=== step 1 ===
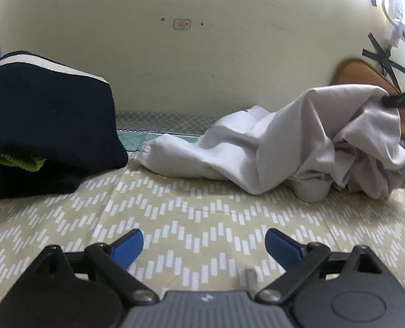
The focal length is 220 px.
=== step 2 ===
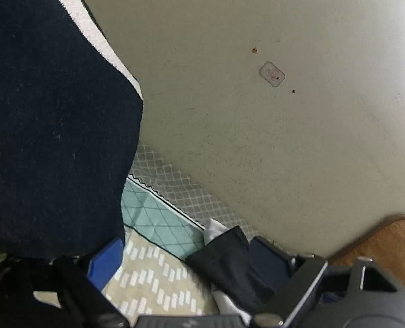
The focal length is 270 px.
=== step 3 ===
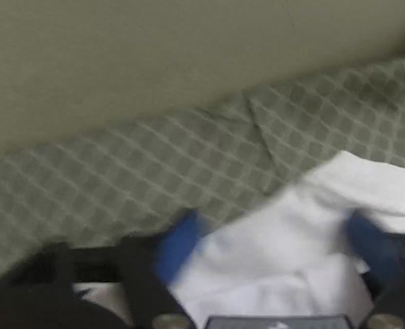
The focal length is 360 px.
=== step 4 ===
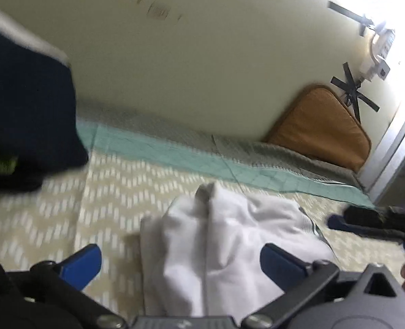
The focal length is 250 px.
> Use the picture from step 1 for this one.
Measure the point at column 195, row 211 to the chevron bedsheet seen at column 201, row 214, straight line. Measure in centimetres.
0.6 cm
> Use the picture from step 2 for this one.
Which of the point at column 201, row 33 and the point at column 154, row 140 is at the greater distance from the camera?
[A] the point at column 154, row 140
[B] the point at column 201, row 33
[A] the point at column 154, row 140
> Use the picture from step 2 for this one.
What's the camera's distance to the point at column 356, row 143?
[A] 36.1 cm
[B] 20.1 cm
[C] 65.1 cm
[A] 36.1 cm
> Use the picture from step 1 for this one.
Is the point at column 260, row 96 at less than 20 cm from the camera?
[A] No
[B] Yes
[A] No
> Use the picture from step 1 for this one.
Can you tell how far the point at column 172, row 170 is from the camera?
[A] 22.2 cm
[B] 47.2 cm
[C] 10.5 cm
[A] 22.2 cm
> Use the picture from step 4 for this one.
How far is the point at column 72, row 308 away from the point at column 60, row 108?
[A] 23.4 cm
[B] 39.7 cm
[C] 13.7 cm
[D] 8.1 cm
[A] 23.4 cm
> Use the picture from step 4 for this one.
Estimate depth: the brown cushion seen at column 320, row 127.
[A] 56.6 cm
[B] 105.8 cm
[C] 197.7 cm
[A] 56.6 cm
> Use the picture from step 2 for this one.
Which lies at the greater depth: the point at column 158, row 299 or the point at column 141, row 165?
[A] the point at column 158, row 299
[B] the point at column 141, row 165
[B] the point at column 141, row 165
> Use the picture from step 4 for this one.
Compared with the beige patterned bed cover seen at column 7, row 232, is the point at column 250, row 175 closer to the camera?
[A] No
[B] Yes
[A] No
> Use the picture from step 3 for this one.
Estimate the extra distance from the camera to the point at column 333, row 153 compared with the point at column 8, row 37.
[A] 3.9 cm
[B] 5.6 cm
[B] 5.6 cm
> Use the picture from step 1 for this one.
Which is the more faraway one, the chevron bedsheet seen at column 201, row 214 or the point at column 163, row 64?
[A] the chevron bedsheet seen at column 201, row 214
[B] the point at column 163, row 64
[B] the point at column 163, row 64
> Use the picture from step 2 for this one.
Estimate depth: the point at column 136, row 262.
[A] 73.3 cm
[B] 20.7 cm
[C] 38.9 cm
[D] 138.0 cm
[B] 20.7 cm
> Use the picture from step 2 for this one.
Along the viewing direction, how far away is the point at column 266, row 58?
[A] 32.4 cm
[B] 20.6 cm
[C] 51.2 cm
[A] 32.4 cm
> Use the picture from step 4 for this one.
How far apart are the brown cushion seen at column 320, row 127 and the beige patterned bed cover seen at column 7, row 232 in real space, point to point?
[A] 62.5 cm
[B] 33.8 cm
[A] 62.5 cm
